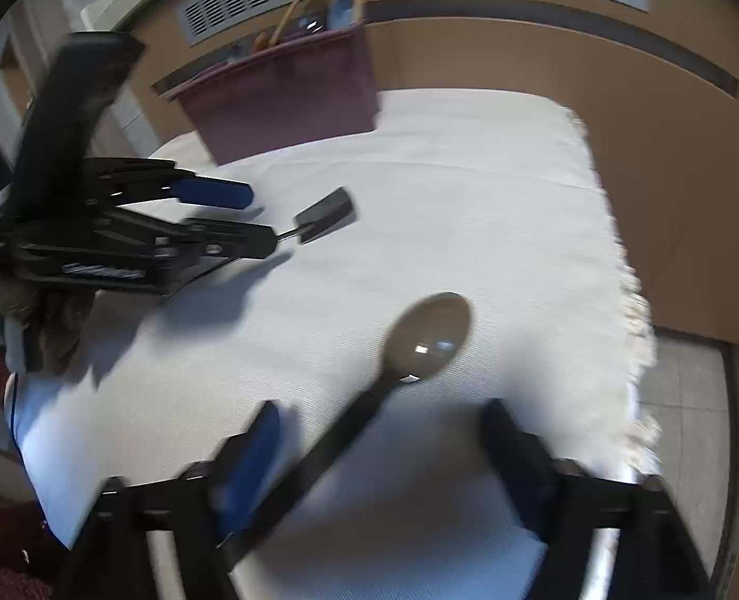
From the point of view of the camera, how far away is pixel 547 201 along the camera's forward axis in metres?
0.164

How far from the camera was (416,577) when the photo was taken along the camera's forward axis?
0.253 ft

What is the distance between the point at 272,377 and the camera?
5.32 inches

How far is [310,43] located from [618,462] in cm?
30.2

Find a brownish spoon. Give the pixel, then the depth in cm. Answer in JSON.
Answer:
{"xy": [419, 344], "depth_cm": 11.8}

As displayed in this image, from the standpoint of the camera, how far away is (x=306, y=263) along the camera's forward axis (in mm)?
172

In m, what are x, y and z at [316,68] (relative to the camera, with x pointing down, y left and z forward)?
(-0.184, 0.043, 0.205)

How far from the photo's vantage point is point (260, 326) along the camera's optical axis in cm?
15.3

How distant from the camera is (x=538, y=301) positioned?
12.8cm

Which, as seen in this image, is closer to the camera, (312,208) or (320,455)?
(320,455)

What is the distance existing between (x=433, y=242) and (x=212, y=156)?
0.837 ft

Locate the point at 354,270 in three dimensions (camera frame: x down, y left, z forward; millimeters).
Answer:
(-15, 8, 162)

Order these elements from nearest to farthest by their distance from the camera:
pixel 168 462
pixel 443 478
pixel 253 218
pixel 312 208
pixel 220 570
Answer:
1. pixel 220 570
2. pixel 443 478
3. pixel 168 462
4. pixel 312 208
5. pixel 253 218

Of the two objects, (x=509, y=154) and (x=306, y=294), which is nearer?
(x=306, y=294)

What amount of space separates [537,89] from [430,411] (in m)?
0.359

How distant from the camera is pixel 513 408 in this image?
10.5 centimetres

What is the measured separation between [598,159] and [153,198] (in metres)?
0.456

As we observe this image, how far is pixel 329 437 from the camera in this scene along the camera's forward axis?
0.113 meters
